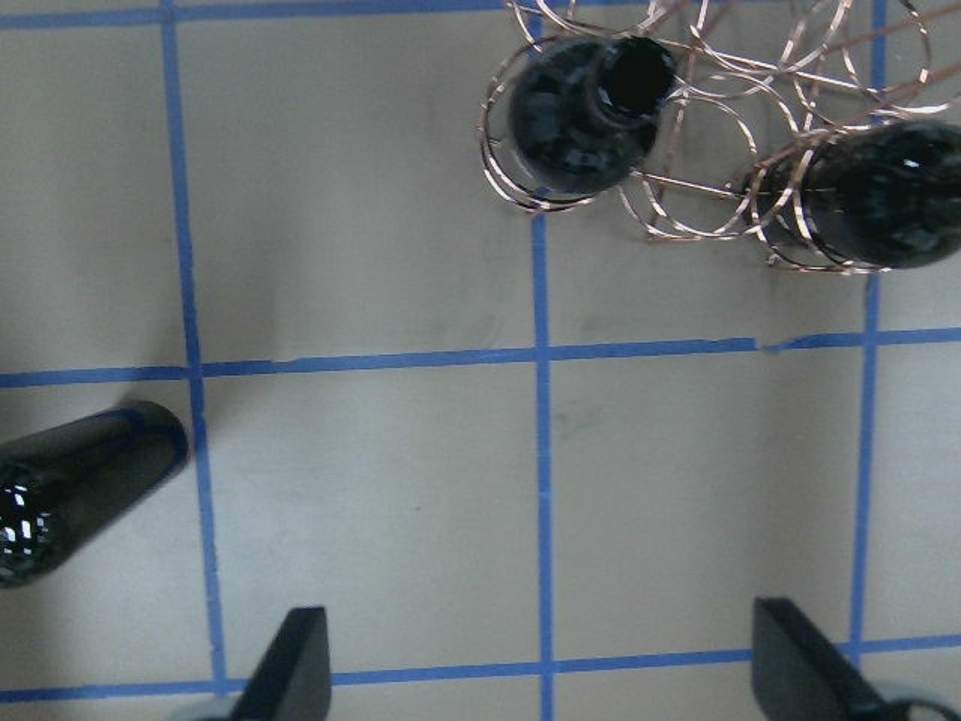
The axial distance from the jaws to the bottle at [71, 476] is 19.4 cm.
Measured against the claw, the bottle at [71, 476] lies left.
